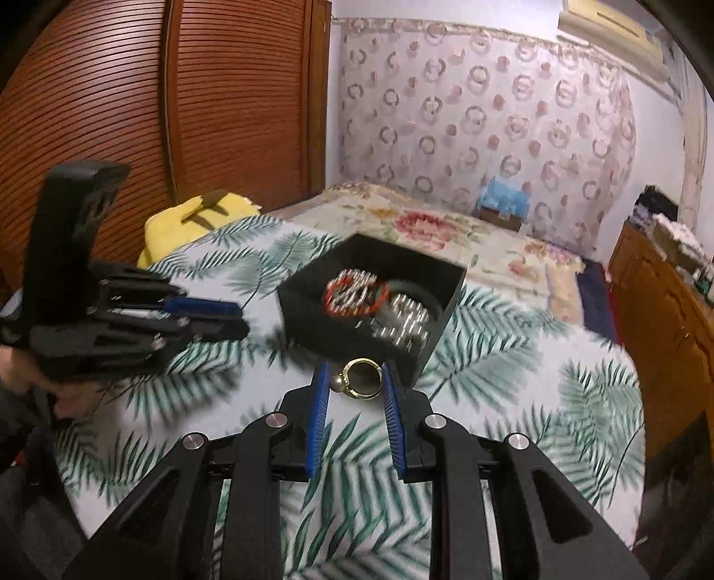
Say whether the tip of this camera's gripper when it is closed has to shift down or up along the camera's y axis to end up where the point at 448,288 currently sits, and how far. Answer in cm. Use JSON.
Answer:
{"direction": "up", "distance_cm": 4.9}

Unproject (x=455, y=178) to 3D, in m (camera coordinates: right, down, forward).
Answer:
(0.745, -0.913, 1.803)

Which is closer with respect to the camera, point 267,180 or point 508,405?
point 508,405

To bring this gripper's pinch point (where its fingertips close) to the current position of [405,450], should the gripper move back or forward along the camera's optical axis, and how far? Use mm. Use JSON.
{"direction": "back", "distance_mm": 60}

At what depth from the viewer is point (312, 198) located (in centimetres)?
128.6

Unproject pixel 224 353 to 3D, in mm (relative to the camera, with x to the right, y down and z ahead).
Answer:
(-122, 49, 233)

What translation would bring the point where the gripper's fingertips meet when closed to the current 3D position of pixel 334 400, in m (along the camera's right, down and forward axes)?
(-0.017, 0.041, 0.075)

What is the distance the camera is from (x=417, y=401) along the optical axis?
0.09 meters

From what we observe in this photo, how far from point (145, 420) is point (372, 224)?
107.9 centimetres

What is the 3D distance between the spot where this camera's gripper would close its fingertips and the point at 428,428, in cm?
5.9

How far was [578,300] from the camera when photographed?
2.589 ft

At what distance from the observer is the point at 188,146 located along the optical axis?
0.70m

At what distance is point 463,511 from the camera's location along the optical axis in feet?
0.14

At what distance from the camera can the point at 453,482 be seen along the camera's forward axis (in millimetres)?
52

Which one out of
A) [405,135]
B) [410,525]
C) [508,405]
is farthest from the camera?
[405,135]

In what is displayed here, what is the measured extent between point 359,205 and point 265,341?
1107 mm

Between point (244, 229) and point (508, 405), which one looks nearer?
point (508, 405)

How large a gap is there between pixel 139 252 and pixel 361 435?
95.6 cm

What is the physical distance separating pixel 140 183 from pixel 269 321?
0.81 meters

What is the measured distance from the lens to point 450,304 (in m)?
0.21

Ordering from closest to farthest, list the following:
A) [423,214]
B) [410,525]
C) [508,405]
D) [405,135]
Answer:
[410,525]
[508,405]
[423,214]
[405,135]

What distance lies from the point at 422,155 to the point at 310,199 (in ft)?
3.54

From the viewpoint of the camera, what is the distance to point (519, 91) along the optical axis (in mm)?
1195

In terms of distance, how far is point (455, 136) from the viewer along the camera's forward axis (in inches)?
64.06

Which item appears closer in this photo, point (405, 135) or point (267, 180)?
point (267, 180)

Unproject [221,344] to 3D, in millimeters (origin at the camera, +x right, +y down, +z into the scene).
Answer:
(-130, 42, 242)

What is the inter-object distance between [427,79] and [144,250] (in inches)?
79.73
